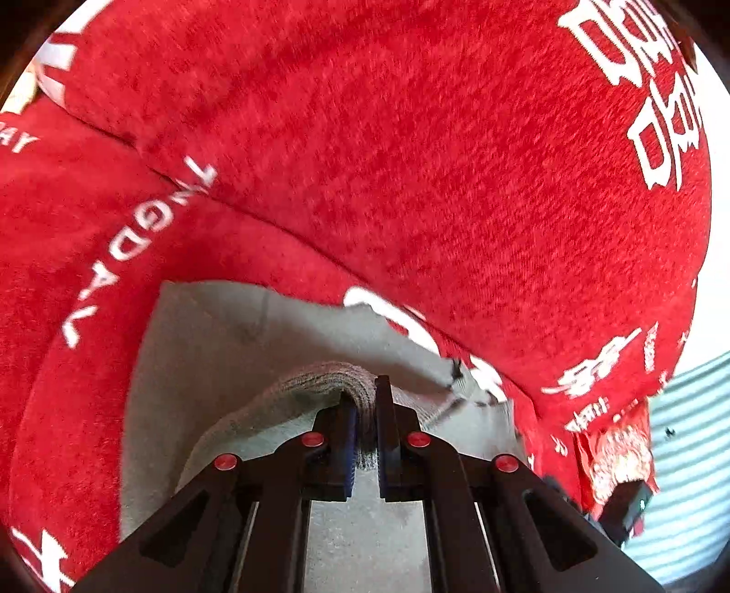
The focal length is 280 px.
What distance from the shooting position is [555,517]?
0.045 meters

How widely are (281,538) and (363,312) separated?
21.3cm

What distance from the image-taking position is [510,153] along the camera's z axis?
5.74 inches

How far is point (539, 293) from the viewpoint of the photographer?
22.9 centimetres

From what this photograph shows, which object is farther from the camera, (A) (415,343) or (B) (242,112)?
(A) (415,343)

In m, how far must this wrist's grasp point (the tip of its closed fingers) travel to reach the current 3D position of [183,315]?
0.113

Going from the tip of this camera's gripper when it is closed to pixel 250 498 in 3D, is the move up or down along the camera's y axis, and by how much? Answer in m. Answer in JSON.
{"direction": "down", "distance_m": 0.019}

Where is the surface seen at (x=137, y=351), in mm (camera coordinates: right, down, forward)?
(-141, 24, 128)

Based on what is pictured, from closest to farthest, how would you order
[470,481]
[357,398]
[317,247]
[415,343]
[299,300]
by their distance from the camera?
[470,481] < [357,398] < [299,300] < [317,247] < [415,343]

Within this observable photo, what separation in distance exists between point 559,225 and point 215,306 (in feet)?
0.844

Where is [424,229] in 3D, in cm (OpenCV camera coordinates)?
(4.0, -5.8, 19.2)

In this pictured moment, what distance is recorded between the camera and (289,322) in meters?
0.192

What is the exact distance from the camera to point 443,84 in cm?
12.1

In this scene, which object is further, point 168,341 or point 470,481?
point 168,341

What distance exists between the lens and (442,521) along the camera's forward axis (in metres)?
0.049

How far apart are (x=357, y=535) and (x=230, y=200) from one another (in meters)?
0.267

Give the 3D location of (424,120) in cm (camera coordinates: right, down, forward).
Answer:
(3.4, -11.5, 13.8)

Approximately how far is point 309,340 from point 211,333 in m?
0.071

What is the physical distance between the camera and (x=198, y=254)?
183mm

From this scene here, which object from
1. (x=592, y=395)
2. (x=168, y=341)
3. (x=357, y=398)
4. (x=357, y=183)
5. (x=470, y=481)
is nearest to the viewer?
(x=470, y=481)

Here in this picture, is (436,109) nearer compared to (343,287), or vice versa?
(436,109)

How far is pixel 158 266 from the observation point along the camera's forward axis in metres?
0.161

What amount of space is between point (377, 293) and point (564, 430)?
0.707 metres

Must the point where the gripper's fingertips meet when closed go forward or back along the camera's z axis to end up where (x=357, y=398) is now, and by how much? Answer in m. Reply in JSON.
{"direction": "back", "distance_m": 0.027}

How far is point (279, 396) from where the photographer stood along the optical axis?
11.5 centimetres

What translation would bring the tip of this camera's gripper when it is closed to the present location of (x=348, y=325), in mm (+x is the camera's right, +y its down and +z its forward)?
(-16, -23, 100)

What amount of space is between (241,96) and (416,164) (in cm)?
12.3
